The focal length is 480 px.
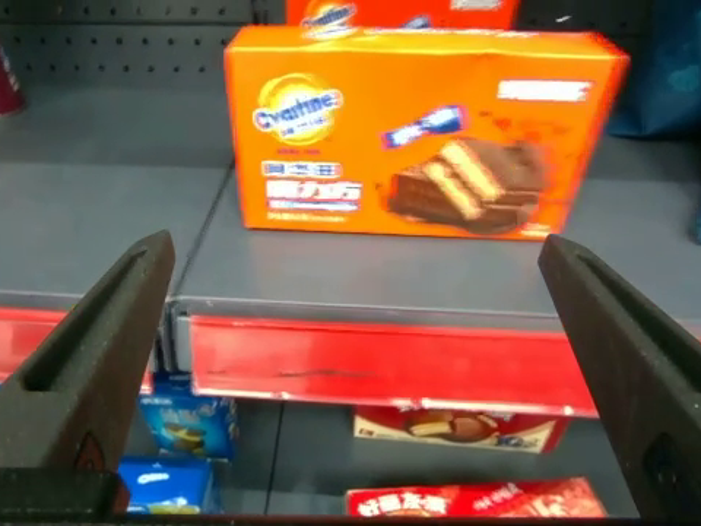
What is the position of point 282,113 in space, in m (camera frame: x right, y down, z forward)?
(-0.040, -0.088, 0.278)

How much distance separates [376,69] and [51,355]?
0.230 metres

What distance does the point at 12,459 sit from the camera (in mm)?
61

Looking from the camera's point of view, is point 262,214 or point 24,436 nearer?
point 24,436

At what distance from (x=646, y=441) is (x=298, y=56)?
0.239 m

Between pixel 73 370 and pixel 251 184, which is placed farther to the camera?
pixel 251 184

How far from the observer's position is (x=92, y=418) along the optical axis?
0.077 metres

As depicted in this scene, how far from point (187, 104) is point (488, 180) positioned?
0.328 m

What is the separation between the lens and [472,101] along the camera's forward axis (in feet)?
0.898

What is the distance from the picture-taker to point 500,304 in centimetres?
27.2

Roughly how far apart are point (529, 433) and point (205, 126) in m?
0.569

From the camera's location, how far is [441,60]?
0.260 m

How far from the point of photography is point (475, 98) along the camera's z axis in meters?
0.273

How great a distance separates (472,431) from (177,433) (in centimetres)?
40.5

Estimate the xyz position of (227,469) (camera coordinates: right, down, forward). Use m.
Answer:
(-0.172, 0.287, 0.651)

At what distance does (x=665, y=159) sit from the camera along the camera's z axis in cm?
40.8

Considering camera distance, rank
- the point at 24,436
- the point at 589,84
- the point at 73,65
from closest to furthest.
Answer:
the point at 24,436 < the point at 589,84 < the point at 73,65

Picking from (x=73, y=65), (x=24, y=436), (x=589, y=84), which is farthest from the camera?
(x=73, y=65)

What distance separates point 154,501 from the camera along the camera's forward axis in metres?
0.503

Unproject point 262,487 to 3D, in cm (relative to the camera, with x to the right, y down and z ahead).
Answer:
(-12.0, 30.4, 63.7)

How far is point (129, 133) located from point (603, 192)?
15.89 inches

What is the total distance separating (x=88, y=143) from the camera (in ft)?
1.340

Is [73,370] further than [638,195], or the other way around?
[638,195]
